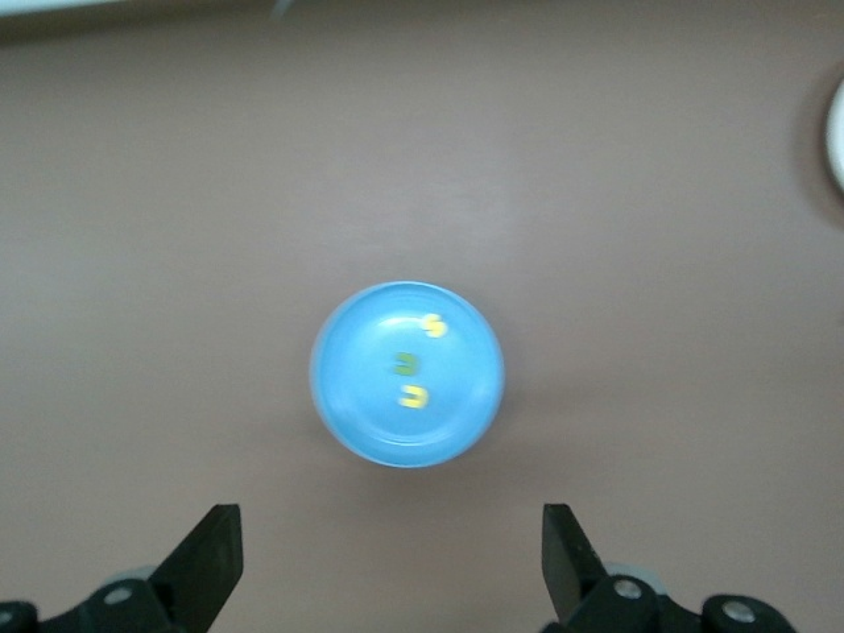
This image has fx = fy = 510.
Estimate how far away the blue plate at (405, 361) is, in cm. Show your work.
Real span: about 20.1 cm
Opposite edges: (311, 374), (503, 374)
Span in the image = 503 - 311 = 192 px
Distance = focal length * real span / span in the image = 510 * 20.1 / 192 = 53.4 cm
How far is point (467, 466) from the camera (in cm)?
56.4
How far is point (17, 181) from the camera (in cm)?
56.1
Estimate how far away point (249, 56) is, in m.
0.547
